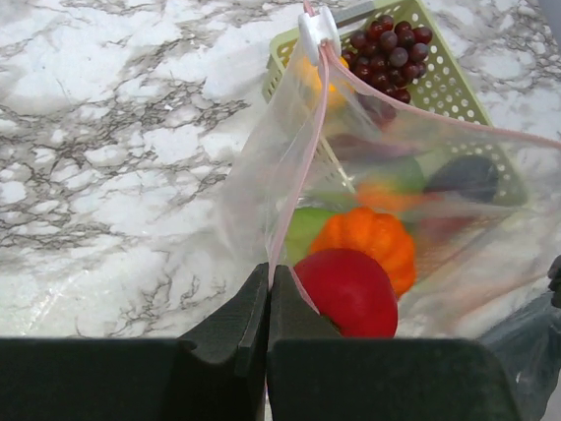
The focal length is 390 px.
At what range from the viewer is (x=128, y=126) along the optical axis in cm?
41.2

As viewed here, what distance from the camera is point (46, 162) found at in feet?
1.256

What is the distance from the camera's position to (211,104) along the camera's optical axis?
44.3cm

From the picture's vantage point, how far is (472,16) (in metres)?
0.594

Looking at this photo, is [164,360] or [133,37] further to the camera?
[133,37]

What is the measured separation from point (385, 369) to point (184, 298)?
1.264 feet

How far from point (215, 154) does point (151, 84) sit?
0.103 meters

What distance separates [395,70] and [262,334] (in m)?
0.432

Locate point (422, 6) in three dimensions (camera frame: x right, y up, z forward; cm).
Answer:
(16.6, 23.9, 45.1)

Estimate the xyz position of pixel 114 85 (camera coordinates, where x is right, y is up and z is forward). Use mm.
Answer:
(-176, 133, 417)

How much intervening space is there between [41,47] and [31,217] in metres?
0.177

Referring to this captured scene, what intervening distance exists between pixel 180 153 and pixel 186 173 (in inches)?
0.90

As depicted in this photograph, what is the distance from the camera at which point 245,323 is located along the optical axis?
87 millimetres

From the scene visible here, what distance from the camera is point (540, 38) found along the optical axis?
63.0cm

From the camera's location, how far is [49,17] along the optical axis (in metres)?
0.412

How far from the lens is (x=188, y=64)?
44.5 cm

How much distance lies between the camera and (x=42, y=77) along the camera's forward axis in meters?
0.398

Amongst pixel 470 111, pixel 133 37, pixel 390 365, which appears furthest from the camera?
pixel 470 111

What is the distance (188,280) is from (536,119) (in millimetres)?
573

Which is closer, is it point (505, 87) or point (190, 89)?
point (190, 89)

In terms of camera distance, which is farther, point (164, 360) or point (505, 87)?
point (505, 87)

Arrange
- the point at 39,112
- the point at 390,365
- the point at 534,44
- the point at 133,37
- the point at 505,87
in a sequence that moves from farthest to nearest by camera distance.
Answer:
the point at 534,44 → the point at 505,87 → the point at 133,37 → the point at 39,112 → the point at 390,365

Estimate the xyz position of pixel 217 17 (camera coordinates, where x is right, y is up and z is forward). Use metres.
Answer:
(-0.075, 0.230, 0.467)
